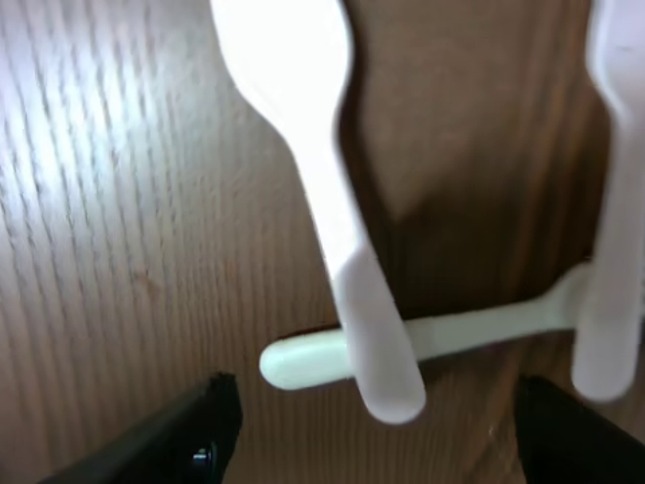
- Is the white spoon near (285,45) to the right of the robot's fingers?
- no
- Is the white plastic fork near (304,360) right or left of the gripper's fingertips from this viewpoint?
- left
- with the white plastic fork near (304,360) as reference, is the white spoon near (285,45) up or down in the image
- up
